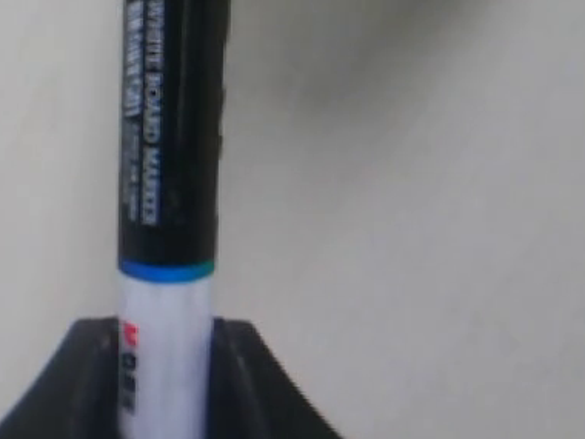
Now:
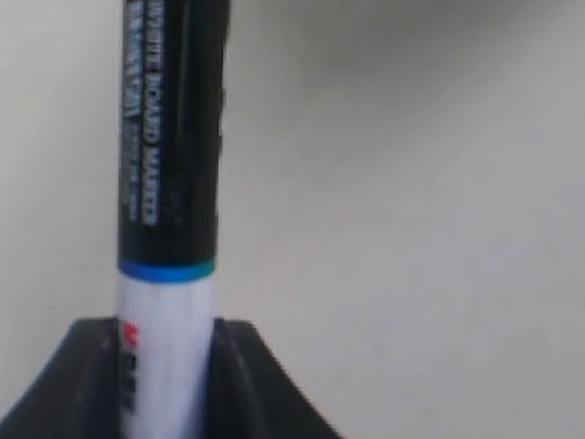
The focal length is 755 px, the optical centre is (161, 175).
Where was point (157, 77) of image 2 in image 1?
moved
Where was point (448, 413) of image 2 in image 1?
[520, 315]
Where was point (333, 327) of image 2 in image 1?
[396, 263]
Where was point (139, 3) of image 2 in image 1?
moved
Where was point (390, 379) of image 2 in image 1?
[459, 297]
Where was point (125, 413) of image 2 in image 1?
moved
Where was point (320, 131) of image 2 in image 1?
[341, 90]
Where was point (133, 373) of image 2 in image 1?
moved
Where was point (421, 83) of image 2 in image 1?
[420, 24]
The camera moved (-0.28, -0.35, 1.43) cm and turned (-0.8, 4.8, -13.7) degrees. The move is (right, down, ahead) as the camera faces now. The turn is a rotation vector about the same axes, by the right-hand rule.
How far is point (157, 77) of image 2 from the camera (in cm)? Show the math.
Match in image 1: it moved, so can't triangulate
Estimated depth ≈ 9.1 cm
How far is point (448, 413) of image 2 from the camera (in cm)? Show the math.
Match in image 1: (520, 315)
Lens distortion: small
Corrected for the turn = (520, 315) rotated by (0.8, -4.8, 13.7) degrees = (405, 370)
Parallax in x = 405 − 448 = -43 px
Pixels from centre = 405 − 161 = 244 px
Depth = (focal length × move right − pixels from centre × move ahead) / parallax = (755 × (-0.28) − 244 × 1.43) / (-43) = (-211.4 − 348.92) / (-43) = -560.32 / (-43) = 13.0 cm
